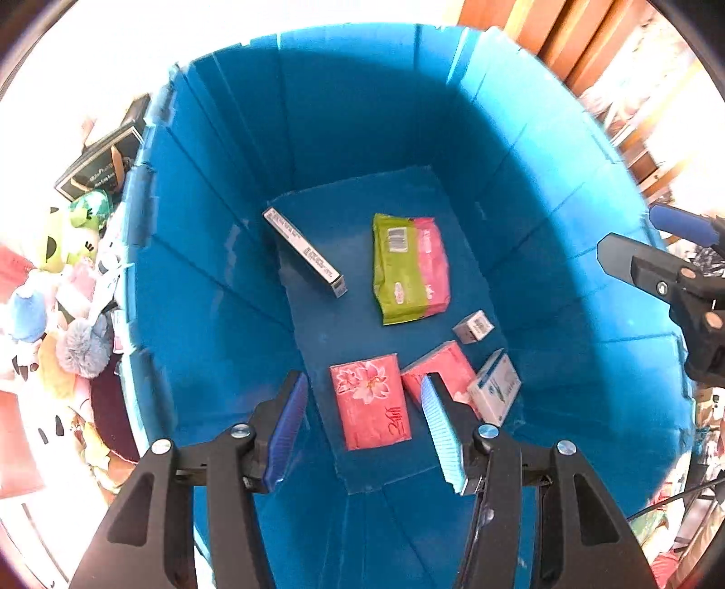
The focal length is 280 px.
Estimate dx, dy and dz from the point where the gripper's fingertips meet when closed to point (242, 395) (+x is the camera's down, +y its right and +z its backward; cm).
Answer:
(3.1, -8.7, -5.4)

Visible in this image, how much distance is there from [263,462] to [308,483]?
226 millimetres

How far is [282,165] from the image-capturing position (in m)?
0.378

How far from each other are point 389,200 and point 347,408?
340 millimetres

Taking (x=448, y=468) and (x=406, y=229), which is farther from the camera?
(x=406, y=229)

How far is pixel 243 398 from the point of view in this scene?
0.607 feet

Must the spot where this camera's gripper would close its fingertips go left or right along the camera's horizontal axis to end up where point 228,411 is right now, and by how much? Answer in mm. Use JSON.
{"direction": "left", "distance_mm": 86}

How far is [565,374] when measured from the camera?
0.288 meters

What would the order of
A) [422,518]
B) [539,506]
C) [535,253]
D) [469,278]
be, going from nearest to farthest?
1. [539,506]
2. [422,518]
3. [535,253]
4. [469,278]

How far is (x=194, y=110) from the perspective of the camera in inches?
7.24

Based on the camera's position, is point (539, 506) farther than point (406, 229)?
No

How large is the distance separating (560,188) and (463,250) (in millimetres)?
219

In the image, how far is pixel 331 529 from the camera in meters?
0.234

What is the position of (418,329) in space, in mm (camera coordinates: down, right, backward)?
(36, 86, -409)

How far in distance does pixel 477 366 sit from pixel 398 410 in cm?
15.4

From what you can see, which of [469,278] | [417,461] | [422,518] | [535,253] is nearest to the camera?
[422,518]

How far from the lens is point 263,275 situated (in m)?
0.325

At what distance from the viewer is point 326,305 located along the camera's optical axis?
41.2 centimetres

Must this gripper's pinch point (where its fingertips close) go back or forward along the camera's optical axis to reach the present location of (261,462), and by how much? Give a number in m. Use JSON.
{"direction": "back", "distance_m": 0.064}

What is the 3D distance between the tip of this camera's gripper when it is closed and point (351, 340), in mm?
272

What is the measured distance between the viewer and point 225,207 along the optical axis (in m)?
0.245

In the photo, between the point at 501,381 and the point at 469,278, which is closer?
the point at 501,381

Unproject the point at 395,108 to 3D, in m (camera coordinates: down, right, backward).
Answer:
(-0.288, 0.050, -0.330)

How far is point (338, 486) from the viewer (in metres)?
0.331

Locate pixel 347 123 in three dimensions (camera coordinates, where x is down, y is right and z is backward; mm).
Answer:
(-262, -20, -339)

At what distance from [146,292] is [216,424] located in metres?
0.086

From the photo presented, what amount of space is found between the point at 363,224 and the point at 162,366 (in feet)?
1.253
